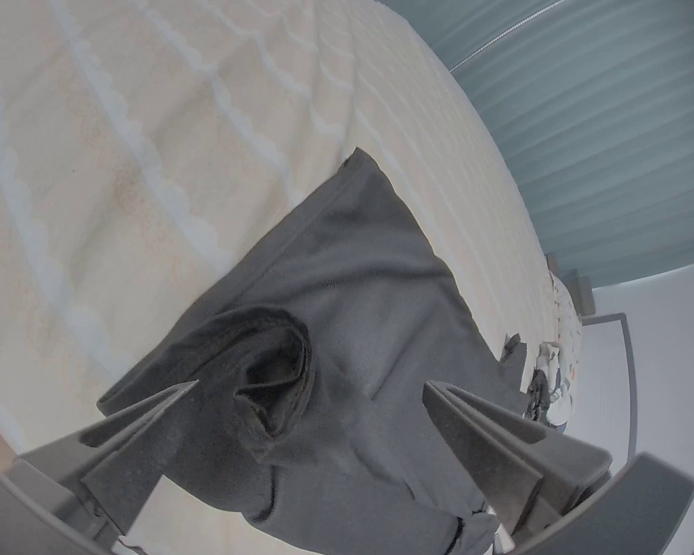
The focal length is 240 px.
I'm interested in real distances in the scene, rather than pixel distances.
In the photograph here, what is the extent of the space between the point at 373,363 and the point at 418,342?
58 millimetres

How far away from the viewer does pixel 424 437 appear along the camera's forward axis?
0.19 meters

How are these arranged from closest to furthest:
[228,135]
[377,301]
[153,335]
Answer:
1. [153,335]
2. [228,135]
3. [377,301]

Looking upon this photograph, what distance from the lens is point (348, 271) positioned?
0.550 feet

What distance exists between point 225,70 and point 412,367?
29.3 centimetres

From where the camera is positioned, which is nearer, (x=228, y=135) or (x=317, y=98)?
(x=228, y=135)

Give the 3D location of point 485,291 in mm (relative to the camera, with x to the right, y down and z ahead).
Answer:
(222, 23, 362)

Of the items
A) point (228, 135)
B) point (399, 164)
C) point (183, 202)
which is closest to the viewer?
point (183, 202)

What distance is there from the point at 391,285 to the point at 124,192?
19.3cm

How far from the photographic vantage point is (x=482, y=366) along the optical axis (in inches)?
11.60

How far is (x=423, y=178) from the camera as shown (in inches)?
11.88

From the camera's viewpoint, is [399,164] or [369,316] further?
[399,164]

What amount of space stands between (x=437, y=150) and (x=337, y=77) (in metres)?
0.21

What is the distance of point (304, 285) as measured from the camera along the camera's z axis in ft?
0.48

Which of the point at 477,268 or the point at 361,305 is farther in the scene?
the point at 477,268

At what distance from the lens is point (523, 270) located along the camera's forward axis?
24.46 inches

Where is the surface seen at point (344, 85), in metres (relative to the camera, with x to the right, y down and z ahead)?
(0.004, -0.221, 0.230)

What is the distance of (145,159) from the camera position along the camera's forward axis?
9.7cm

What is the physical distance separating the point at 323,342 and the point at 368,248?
7.9cm

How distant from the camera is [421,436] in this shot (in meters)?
0.19

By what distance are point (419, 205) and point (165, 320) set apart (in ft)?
0.90

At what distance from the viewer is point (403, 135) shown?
29.8 centimetres

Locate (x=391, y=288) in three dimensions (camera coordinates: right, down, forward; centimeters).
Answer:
(3.6, 0.9, 19.4)
